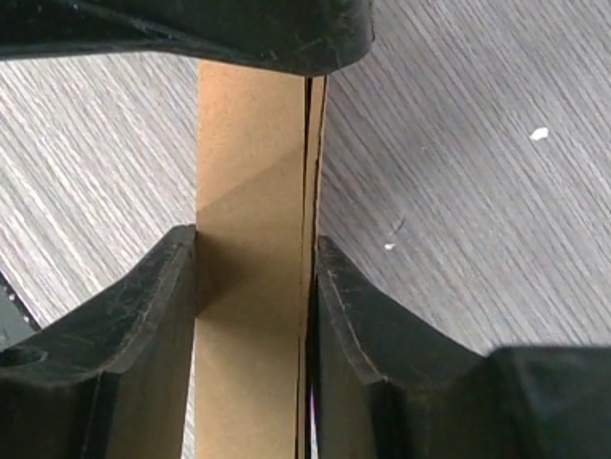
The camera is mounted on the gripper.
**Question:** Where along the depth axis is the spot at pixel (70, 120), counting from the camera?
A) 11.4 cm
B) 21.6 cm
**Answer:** B) 21.6 cm

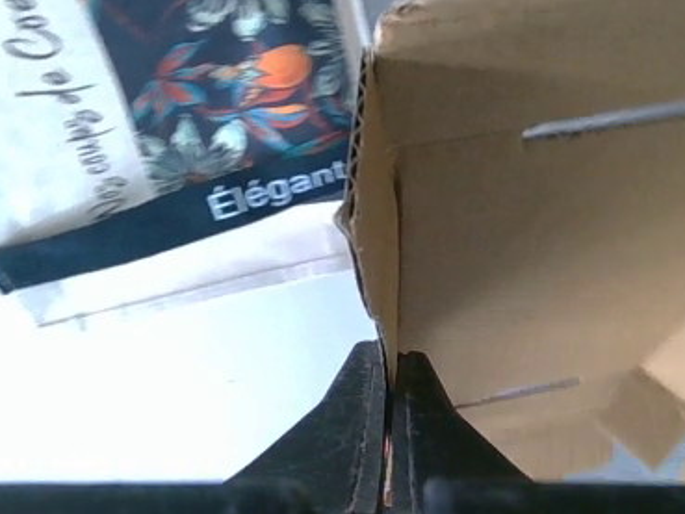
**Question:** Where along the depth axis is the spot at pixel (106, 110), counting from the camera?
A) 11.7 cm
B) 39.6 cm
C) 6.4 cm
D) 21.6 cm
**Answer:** B) 39.6 cm

